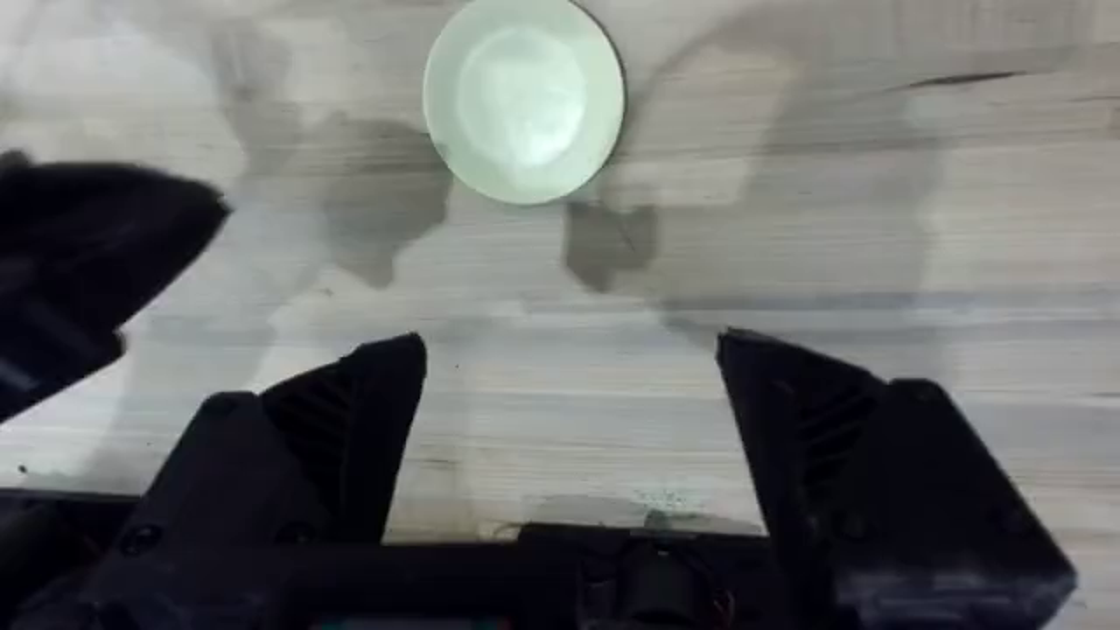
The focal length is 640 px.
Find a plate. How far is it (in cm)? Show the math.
Location: (522, 76)
Opposite edges: (424, 102), (623, 102)
Apparent size = 623 - 424 = 199 px
True size ≈ 11.5 cm
Distance from the camera = focal length · true size / apparent size = 640 · 11.5 / 199 = 37.0 cm
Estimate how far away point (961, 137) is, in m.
0.330
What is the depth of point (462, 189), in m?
0.386
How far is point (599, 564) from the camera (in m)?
0.436
